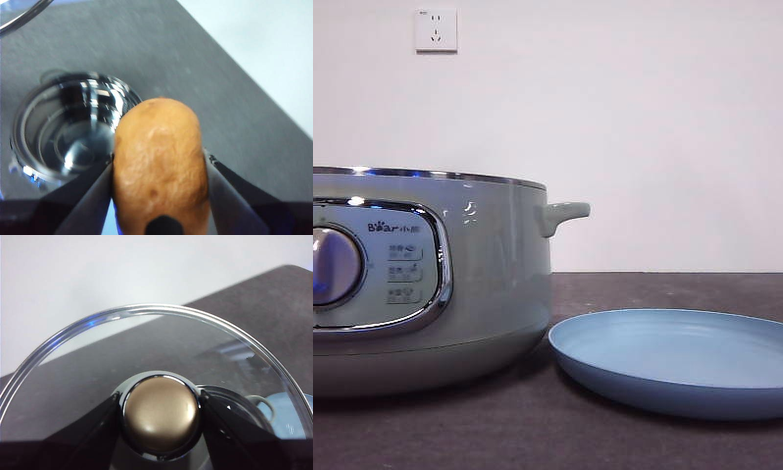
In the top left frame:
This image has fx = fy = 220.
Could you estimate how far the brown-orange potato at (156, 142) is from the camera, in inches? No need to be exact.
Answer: approximately 4 in
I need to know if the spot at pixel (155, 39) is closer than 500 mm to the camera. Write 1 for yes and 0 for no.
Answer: 0
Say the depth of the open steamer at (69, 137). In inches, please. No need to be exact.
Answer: approximately 20 in
